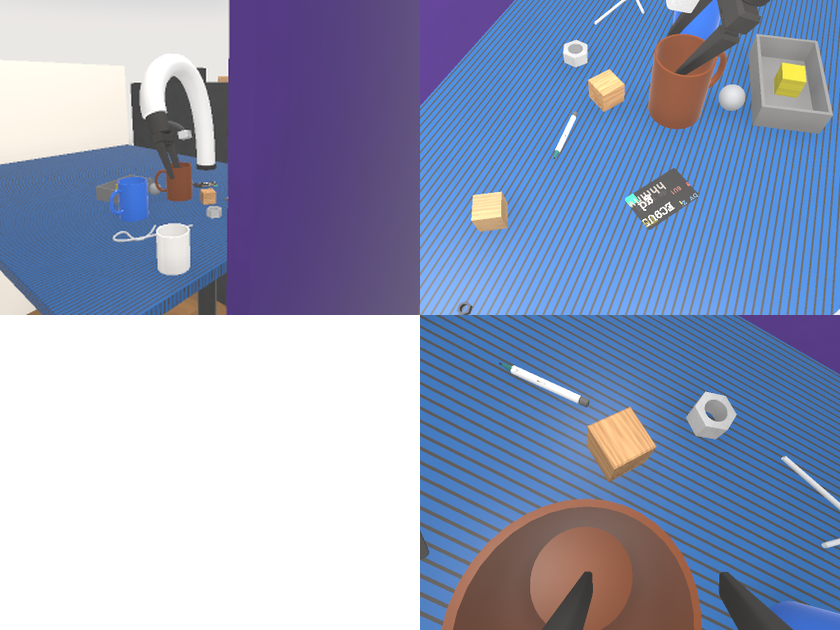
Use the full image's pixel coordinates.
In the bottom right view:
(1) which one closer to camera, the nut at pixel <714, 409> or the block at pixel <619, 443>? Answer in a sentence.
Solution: In this photo, of the nut at pixel <714, 409> and the block at pixel <619, 443>, the one closer to the camera is the block.
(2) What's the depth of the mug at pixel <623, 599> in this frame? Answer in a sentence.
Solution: The mug at pixel <623, 599> appears at a camera distance of 168 mm.
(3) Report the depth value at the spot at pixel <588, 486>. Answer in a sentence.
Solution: The spot at pixel <588, 486> appears at a camera distance of 193 mm.
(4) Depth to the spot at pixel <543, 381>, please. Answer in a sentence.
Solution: The estimated depth of the spot at pixel <543, 381> from the camera is 207 mm.
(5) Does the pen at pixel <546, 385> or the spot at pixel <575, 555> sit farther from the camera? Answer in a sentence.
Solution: Of the two, the pen at pixel <546, 385> and the spot at pixel <575, 555>, the farther is the pen at pixel <546, 385>.
